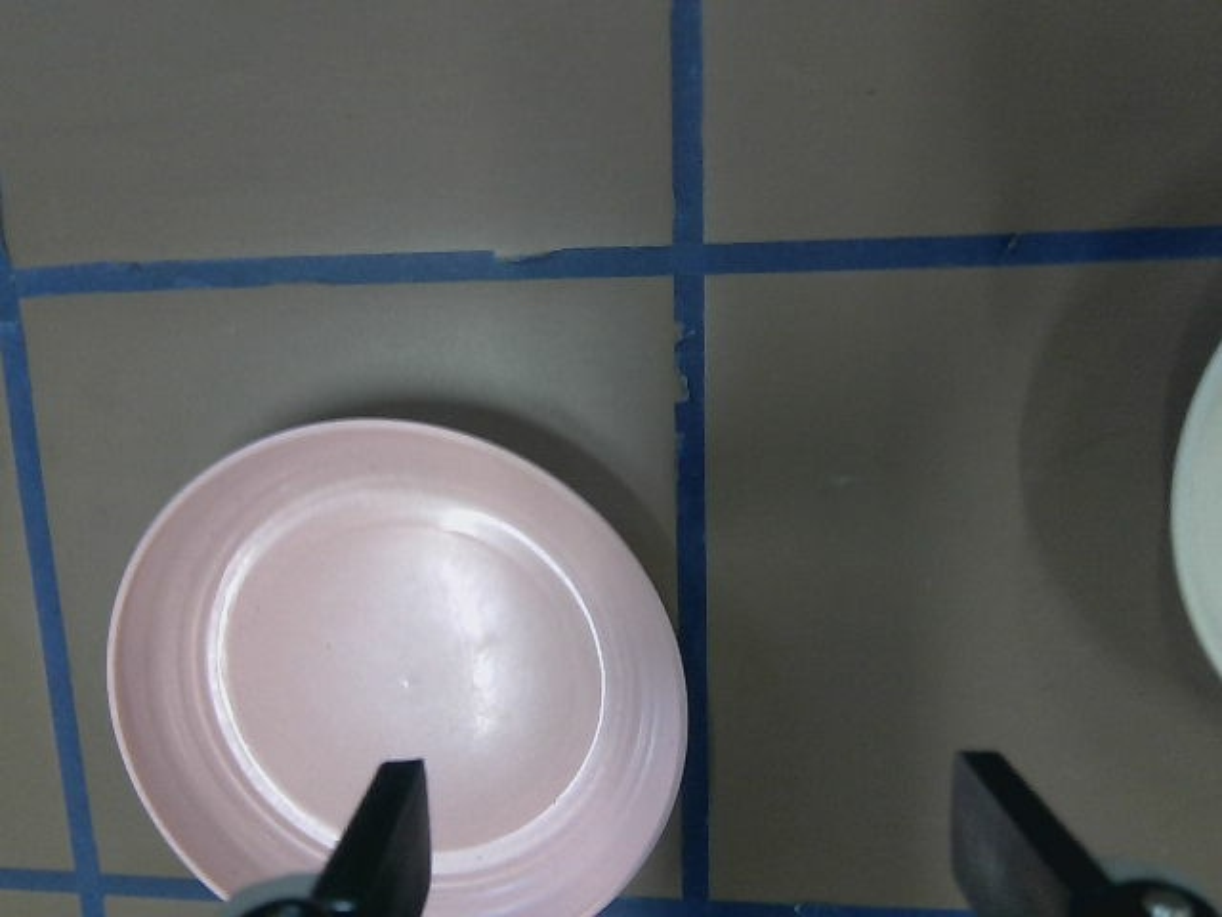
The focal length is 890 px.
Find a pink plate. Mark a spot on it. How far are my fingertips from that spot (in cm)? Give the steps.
Where the fingertips would meet: pixel (684, 779), depth ≈ 16.0 cm
Pink plate: pixel (363, 593), depth ≈ 32.0 cm
Forward = object depth − fingertip depth = 32.0 − 16.0 = 16.0 cm
Right of the fingertips ≈ -10.4 cm
Down from the fingertips ≈ -1.0 cm
Straight-line distance = √(forward² + right² + down²) = √(16.0² + (-10.4)² + (-1.0)²) = 19.1 cm
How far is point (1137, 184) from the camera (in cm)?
27.2
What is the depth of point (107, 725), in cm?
34.4
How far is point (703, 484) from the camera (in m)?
0.30
